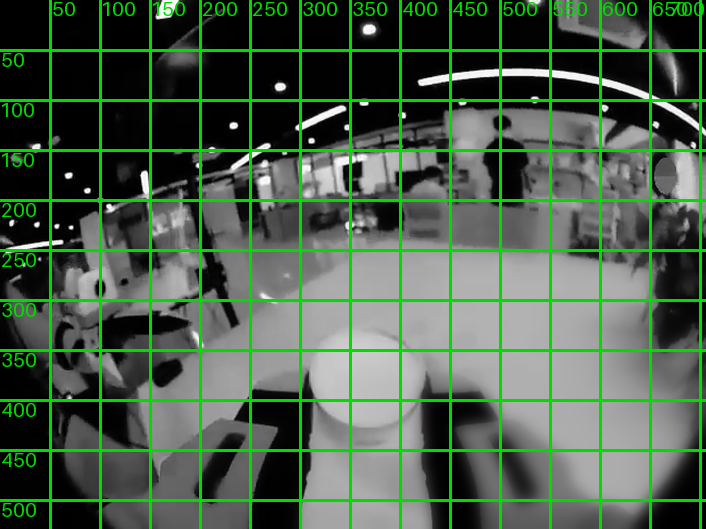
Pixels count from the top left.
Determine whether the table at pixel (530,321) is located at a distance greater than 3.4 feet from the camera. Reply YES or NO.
NO
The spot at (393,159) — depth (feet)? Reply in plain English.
The distance from the camera to the spot at (393,159) is 18 feet.
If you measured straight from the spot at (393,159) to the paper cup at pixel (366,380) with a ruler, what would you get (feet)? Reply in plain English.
distance from the spot at (393,159) to the paper cup at pixel (366,380) is roughly 21 feet
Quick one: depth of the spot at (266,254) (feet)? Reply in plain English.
By my estimate, the spot at (266,254) is 16 feet from the camera.
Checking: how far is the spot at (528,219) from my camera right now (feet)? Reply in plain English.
The estimated depth of the spot at (528,219) from the camera is 3 feet.
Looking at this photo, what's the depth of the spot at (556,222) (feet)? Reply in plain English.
The distance between the lens and the spot at (556,222) is 6 feet.
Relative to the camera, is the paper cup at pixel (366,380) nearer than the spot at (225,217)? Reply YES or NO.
YES
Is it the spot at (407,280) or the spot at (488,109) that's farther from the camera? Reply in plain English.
Of the spot at (407,280) and the spot at (488,109), the one sitting further away is the spot at (488,109).
